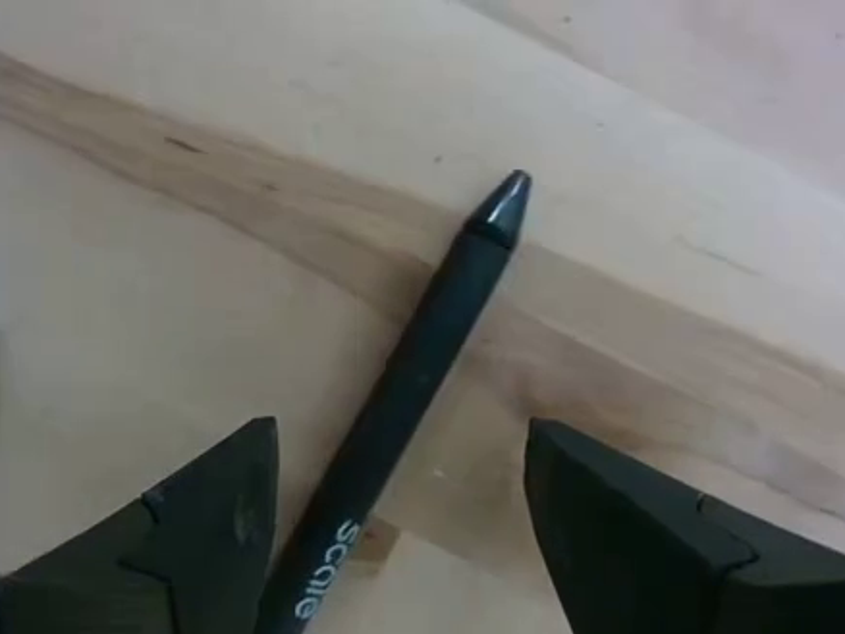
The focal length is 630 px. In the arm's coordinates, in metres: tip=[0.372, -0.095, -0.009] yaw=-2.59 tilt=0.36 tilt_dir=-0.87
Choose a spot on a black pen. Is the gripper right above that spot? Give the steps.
Black pen: at (396, 417)
Spot straight below the gripper: (414, 448)
Offset right in the picture ≈ -0.004 m
Offset up in the picture ≈ 0.006 m
Picture right, in the arm's axes = (cos(yaw), sin(yaw)) = (cos(-2.59), sin(-2.59)) = (-0.852, -0.524)
Picture up, in the arm's axes = (-sin(yaw), cos(yaw)) = (0.524, -0.852)
Move = offset right * picture right + offset up * picture up = -0.004 * (-0.852, -0.524) + 0.006 * (0.524, -0.852) = (0.007, -0.003) m
New position = tip + move = (0.372, -0.095) + (0.007, -0.003) = (0.379, -0.098) m
Distance to move = sqrt(0.007^2 + (-0.003)^2) = 0.008 m
Lined up (within 0.02 m)? 0.008 < 0.02, so yes
